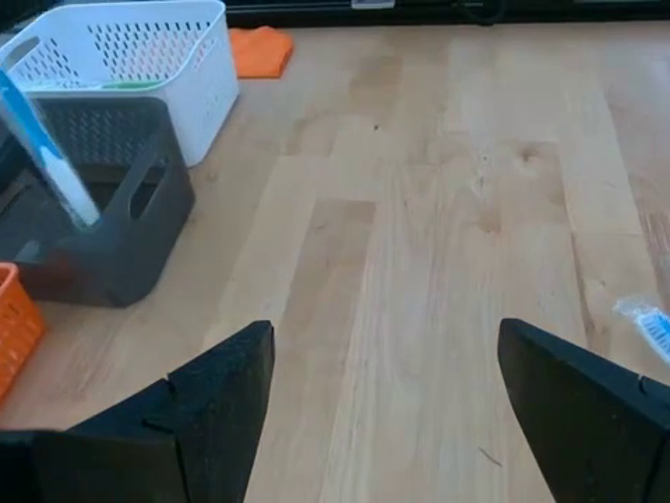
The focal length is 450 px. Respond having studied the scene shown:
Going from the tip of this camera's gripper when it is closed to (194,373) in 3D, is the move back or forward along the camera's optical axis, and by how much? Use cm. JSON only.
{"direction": "back", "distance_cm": 3.2}

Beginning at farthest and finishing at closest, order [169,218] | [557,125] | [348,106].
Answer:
[348,106], [557,125], [169,218]

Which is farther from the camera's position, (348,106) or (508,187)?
(348,106)

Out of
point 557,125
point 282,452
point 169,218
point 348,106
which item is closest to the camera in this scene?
point 282,452

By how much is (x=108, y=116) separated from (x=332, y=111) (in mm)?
195

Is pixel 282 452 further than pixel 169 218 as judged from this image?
No

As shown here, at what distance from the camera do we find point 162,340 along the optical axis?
298mm

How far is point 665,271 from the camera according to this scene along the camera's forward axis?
0.928ft

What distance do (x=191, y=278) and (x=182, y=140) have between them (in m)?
0.12

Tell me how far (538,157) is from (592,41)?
0.20m

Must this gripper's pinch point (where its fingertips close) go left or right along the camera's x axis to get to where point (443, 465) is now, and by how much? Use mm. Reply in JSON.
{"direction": "right", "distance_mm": 44}

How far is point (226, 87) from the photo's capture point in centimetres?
43.8

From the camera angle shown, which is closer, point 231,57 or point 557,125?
point 557,125

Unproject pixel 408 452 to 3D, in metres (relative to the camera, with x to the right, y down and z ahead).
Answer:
(0.039, 0.106, 0.236)

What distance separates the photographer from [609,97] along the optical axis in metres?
0.40

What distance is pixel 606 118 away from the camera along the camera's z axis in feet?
1.25

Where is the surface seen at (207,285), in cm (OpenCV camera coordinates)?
(-9.0, 2.4, 32.1)

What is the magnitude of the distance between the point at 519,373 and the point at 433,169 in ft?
0.95

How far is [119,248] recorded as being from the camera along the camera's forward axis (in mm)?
283

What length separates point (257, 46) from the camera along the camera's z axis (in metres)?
0.52

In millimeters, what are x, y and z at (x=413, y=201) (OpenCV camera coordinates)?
(61, -38, 348)

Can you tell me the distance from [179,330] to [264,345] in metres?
0.23

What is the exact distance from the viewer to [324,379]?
267 mm

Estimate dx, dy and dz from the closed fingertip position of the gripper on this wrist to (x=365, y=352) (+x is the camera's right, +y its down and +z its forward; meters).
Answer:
(0.007, 0.042, 0.165)

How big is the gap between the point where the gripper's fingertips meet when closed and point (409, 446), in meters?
0.16

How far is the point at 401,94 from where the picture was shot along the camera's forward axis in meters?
0.44

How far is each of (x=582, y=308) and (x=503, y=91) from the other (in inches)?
9.27
